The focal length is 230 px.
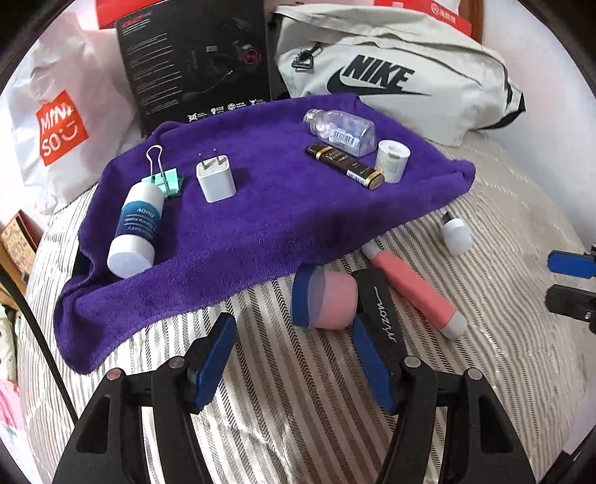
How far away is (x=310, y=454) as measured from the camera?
0.09 m

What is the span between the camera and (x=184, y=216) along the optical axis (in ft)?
0.57

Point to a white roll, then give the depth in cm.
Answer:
(392, 160), 17.1 cm

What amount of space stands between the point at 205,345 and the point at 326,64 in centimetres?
35.7

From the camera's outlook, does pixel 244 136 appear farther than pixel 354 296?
Yes

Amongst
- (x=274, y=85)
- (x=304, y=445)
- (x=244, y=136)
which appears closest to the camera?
(x=304, y=445)

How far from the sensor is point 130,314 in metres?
0.12

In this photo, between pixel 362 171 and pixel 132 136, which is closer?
pixel 362 171

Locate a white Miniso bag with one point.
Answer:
(56, 123)

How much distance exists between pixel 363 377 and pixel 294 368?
1.51 inches

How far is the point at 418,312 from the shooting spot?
127 mm

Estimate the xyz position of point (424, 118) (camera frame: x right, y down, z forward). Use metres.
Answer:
(0.178, -0.192, 0.233)

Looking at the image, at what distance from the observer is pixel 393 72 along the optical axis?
20.4 centimetres

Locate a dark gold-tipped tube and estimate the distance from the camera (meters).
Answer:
[345,166], 0.188 meters

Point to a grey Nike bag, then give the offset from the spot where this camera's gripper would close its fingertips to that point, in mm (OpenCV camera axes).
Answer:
[391, 75], offset (127, -275, 76)

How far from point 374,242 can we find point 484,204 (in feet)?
0.52

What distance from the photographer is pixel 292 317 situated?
116mm

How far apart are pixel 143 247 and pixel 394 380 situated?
157 millimetres

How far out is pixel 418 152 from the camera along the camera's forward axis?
0.19 metres

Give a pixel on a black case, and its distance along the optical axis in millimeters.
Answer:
(380,309), 120 millimeters

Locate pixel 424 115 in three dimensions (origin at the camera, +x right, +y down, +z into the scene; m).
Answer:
(0.176, -0.195, 0.229)

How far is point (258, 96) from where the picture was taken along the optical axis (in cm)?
29.2

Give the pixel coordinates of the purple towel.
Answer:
[261, 223]
